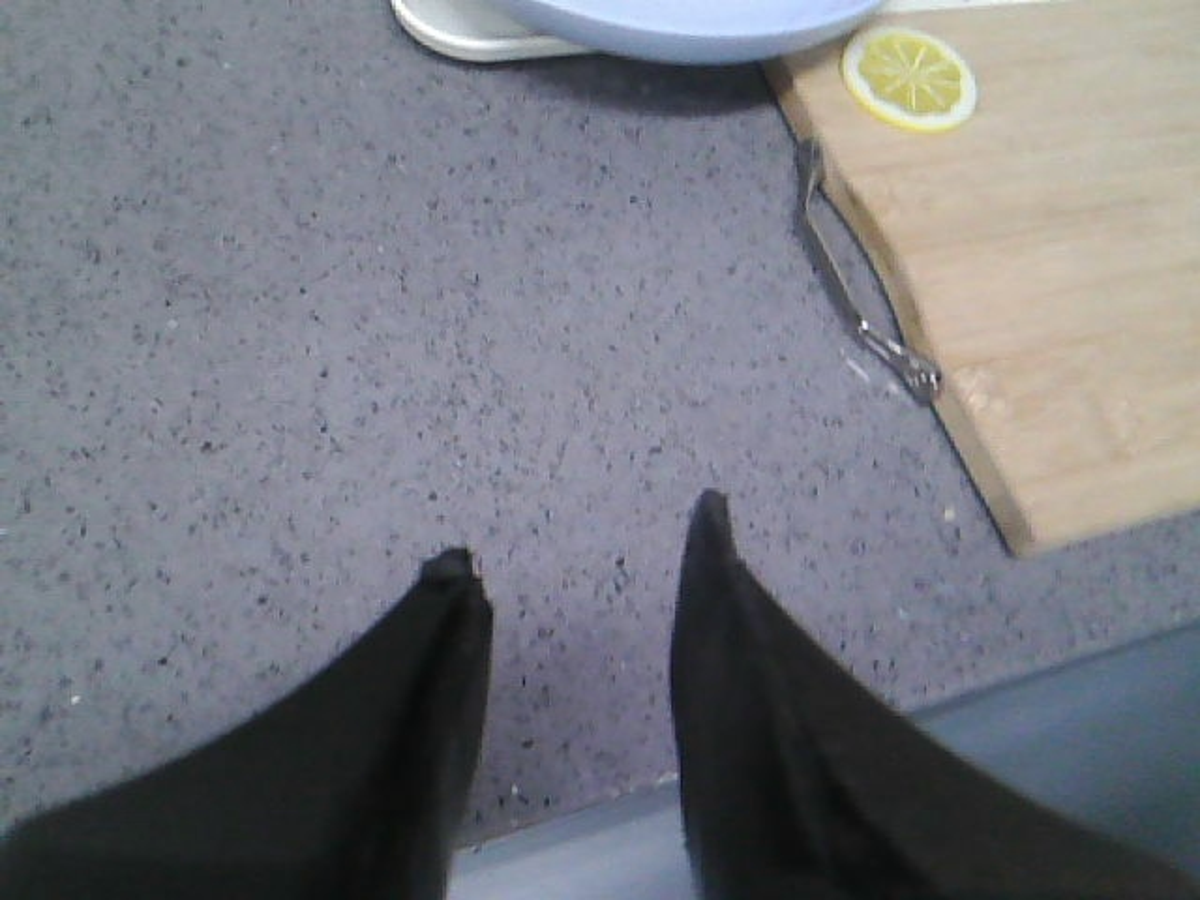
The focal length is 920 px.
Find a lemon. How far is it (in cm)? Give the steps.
Pixel: (910, 79)
Edge pixels: (842, 56), (975, 100)
Span in pixels = √((975 - 842)² + (100 - 56)²) = 140 px
Physical span ≈ 5.7 cm
Depth = focal length × physical span / span in pixels = 920 × 5.7 / 140 = 37.5 cm
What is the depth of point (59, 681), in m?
0.240
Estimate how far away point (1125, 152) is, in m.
0.380
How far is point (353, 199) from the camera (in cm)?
32.8
